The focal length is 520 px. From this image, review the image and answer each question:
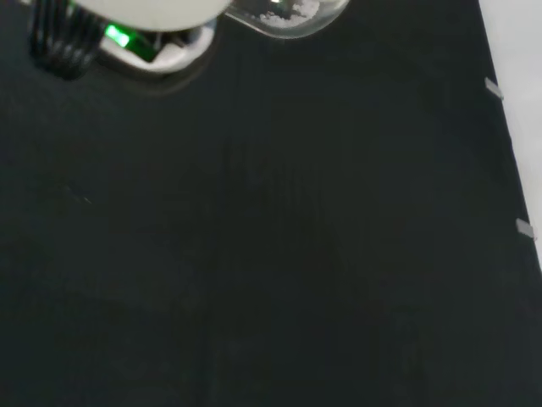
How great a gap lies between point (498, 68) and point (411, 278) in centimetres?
50.1

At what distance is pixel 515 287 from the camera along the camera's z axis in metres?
0.634

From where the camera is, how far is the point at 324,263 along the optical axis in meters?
0.448

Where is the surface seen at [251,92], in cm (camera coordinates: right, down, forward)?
(-2.0, -10.2, 47.1)

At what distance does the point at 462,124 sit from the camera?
0.713 m

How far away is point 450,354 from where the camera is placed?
50.8 cm

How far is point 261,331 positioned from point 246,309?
0.065ft

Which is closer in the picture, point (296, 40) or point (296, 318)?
point (296, 318)

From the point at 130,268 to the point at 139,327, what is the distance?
0.038m

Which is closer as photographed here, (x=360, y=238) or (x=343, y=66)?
(x=360, y=238)

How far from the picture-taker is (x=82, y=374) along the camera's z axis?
11.63 inches

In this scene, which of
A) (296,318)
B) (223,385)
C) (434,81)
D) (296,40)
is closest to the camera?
(223,385)

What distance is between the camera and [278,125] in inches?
18.79

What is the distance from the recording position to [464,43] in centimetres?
82.4

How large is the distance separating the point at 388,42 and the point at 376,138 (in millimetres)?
171

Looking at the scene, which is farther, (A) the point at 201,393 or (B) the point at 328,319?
(B) the point at 328,319

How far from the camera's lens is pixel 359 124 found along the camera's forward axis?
56.1cm

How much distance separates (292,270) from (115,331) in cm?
15.5

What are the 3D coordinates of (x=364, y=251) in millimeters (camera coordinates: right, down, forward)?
(86, 44, 486)

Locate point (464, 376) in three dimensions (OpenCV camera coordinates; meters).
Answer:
(0.185, 0.168, 0.507)

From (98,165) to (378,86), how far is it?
0.377 meters

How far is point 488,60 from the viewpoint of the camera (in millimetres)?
855

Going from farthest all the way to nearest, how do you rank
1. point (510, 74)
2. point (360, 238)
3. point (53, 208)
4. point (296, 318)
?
point (510, 74) > point (360, 238) > point (296, 318) > point (53, 208)
